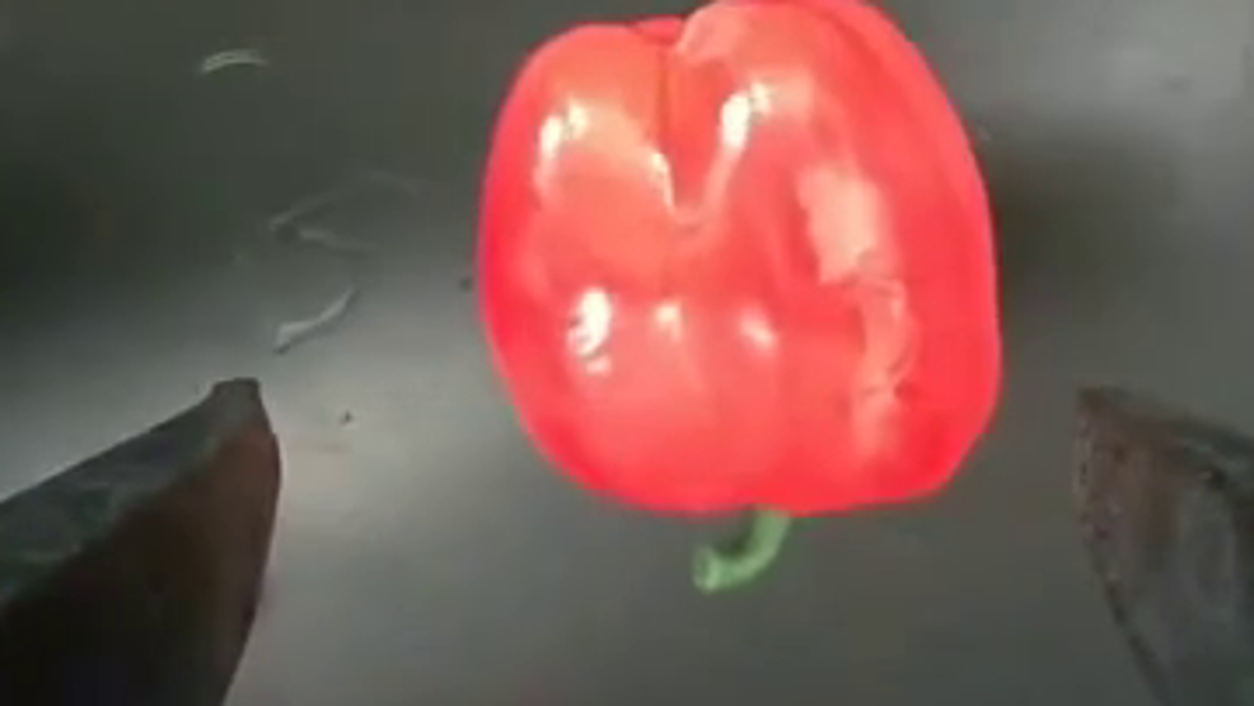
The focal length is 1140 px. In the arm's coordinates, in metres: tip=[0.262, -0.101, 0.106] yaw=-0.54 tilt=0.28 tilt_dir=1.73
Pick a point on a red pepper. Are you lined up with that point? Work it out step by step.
Red pepper: pixel (742, 253)
Where the gripper would land: (714, 334)
Gap right in the picture ≈ 0.003 m
Gap up in the picture ≈ 0.011 m
Picture right, in the arm's axes = (cos(yaw), sin(yaw)) = (cos(-0.54), sin(-0.54)) = (0.858, -0.514)
Picture up, in the arm's axes = (-sin(yaw), cos(yaw)) = (0.514, 0.858)
Move = gap right × picture right + gap up × picture up = 0.003 × (0.858, -0.514) + 0.011 × (0.514, 0.858) = (0.008, 0.008) m
New position = tip + move = (0.262, -0.101) + (0.008, 0.008) = (0.270, -0.093) m
Distance to move = √(0.008² + 0.008²) = 0.011 m
Lined up (within 0.02 m)? 0.011 < 0.02, so yes
